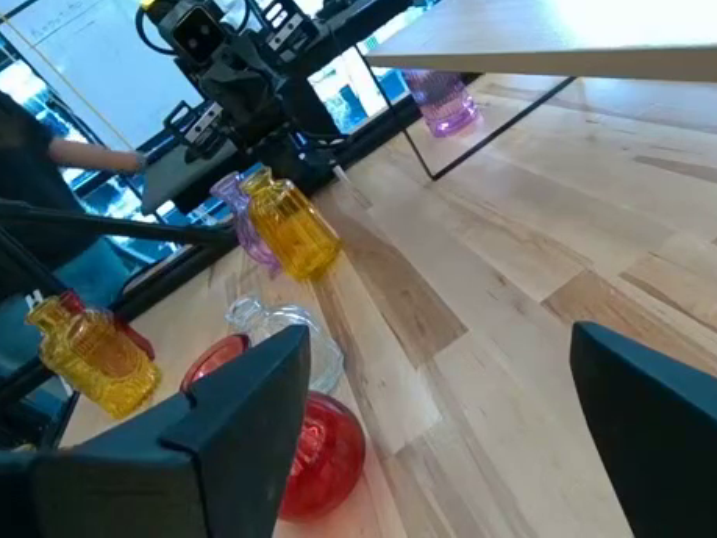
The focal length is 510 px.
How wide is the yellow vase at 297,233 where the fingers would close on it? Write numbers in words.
Fifty-nine millimetres.

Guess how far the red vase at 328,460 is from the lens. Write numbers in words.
Two hundred sixty-six millimetres.

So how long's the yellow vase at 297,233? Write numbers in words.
One hundred twenty-one millimetres.

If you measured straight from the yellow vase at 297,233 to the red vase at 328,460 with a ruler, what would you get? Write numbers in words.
Two hundred eighty millimetres.

